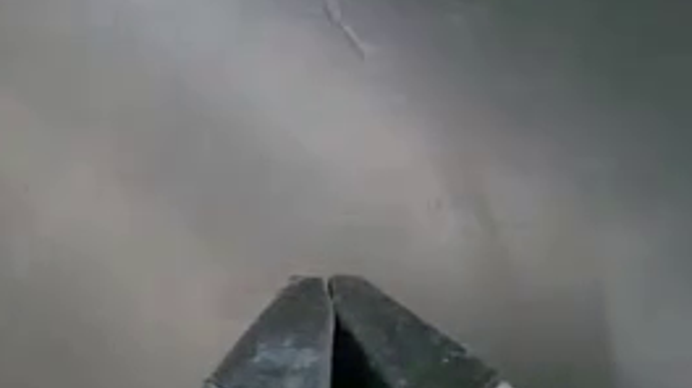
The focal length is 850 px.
Question: What is the depth value of the spot at (685, 363), in inches?
Answer: 8.2

Question: What is the depth value of the bare tabletop located at (108, 190), in inches?
Answer: 9.7

Question: What is the depth value of the spot at (467, 294), in inches?
Answer: 8.7

Question: What is the depth value of the spot at (51, 363), in inches?
Answer: 9.6

Question: What is the depth value of the spot at (281, 108), in inches?
Answer: 9.3

Question: What is the depth value of the spot at (203, 17), in inches?
Answer: 9.6

